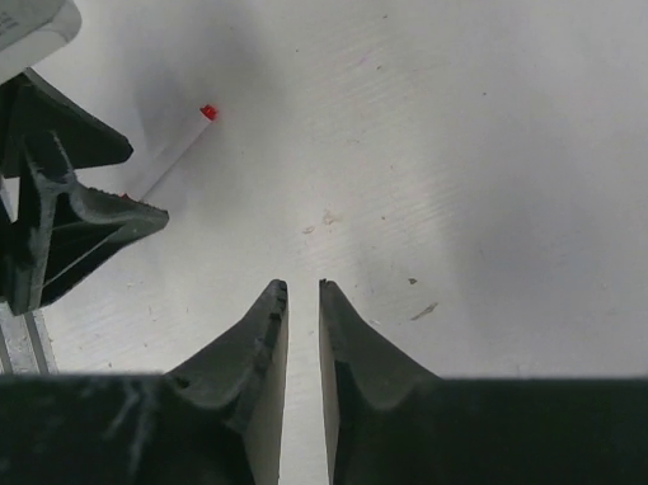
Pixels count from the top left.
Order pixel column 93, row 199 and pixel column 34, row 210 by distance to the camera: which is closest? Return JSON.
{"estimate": "pixel column 34, row 210"}
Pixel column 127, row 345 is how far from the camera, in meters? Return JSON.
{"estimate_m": 0.297}
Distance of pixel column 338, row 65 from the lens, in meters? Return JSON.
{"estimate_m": 0.259}
